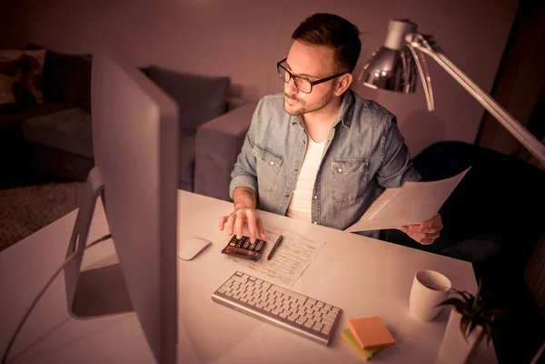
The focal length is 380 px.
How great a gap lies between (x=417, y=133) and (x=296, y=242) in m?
1.99

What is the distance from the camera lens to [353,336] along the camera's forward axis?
2.63 ft

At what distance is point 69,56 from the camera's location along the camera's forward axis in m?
3.13

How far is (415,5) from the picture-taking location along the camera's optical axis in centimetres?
243

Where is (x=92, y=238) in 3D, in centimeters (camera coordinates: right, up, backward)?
(-49, -16, -105)

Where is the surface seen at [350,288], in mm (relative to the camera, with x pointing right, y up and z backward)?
(197, -270, -969)

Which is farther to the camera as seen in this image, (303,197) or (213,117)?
(213,117)

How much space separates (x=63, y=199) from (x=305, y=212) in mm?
1898

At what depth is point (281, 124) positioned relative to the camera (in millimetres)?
1433

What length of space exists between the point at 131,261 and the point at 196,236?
21.3 inches

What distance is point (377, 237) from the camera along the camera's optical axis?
4.54 feet

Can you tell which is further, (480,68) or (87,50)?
(87,50)

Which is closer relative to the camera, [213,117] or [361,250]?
[361,250]

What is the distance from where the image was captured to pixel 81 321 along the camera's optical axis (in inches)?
31.4

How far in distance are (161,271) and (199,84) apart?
2582 millimetres

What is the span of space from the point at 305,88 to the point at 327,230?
0.47 meters

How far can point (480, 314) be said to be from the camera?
0.70 metres

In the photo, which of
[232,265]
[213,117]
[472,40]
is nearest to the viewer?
[232,265]

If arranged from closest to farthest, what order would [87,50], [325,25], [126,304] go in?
[126,304]
[325,25]
[87,50]

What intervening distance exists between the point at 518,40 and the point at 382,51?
2229 mm

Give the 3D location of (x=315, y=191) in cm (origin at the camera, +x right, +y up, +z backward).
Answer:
(16, -3, -139)

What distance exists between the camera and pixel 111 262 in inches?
37.8

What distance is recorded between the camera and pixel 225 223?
45.4 inches
